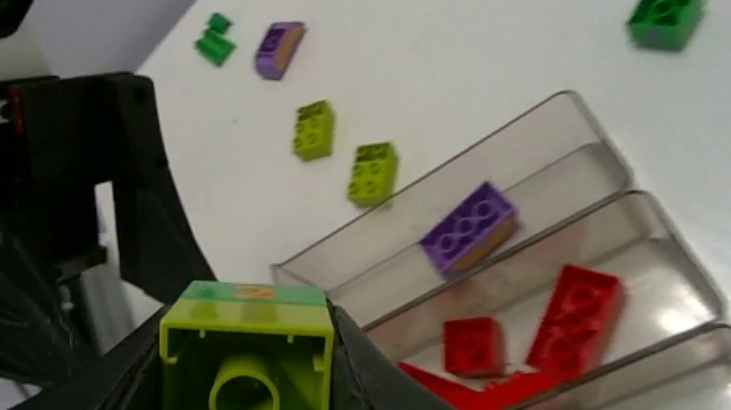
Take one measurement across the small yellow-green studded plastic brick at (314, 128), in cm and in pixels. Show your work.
Physical span ≈ 5.2 cm
Edges: (314, 103), (314, 158)
Span in pixels = 158 − 103 = 55 px
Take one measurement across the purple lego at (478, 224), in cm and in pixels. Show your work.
Physical span ≈ 6.2 cm
Edges: (435, 265), (505, 200)
Span in pixels = √((505 − 435)² + (265 − 200)²) = 96 px
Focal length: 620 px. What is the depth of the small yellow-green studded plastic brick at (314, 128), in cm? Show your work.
Depth = focal length × physical span / span in pixels = 620 × 5.2 / 55 = 58.6 cm
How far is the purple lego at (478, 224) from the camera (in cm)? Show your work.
Depth = focal length × physical span / span in pixels = 620 × 6.2 / 96 = 40.0 cm
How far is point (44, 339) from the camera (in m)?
0.222
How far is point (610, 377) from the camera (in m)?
0.301
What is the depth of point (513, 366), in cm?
37.8
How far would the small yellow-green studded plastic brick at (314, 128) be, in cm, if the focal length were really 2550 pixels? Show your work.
Depth = focal length × physical span / span in pixels = 2550 × 5.2 / 55 = 241.1 cm
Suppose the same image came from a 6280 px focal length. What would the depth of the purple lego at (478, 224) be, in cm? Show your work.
Depth = focal length × physical span / span in pixels = 6280 × 6.2 / 96 = 405.6 cm
